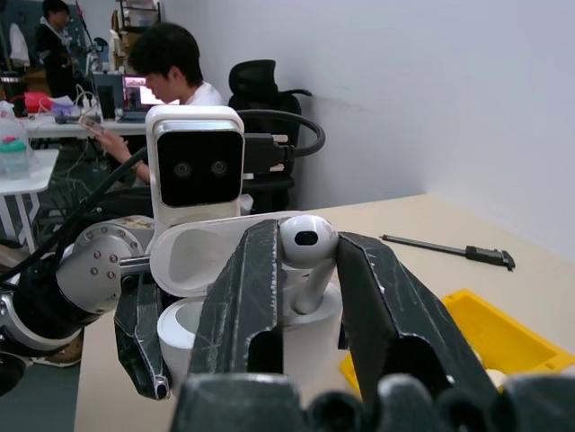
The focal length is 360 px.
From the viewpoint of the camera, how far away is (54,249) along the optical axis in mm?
246

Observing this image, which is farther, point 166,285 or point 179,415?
point 166,285

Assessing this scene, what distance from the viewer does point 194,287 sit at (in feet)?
0.430

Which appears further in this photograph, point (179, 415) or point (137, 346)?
point (137, 346)

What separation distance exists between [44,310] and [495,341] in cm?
41.4

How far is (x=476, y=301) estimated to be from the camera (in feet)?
1.253

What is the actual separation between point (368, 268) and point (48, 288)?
250 mm

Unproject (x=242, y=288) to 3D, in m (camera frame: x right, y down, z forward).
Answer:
(-0.007, 0.013, 0.065)

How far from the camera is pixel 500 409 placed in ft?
0.154

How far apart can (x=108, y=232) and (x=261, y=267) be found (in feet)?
0.653

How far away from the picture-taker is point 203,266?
13.5 cm

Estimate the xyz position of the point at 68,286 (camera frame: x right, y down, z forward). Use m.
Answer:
(-0.146, 0.048, 0.242)

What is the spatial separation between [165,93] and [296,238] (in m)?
1.238

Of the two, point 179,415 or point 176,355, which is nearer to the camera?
point 179,415

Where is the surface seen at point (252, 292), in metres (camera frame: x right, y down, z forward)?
(-0.005, 0.014, 0.064)

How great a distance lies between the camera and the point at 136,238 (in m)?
0.238

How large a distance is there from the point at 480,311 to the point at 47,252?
0.405 meters

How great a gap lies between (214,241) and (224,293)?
0.238 ft

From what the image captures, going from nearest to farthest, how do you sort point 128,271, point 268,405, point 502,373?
point 268,405 → point 128,271 → point 502,373

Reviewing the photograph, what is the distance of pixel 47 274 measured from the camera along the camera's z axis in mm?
242

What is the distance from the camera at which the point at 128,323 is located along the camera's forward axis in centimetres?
12.5

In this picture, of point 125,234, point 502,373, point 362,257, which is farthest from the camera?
point 502,373

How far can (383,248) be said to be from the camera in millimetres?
81
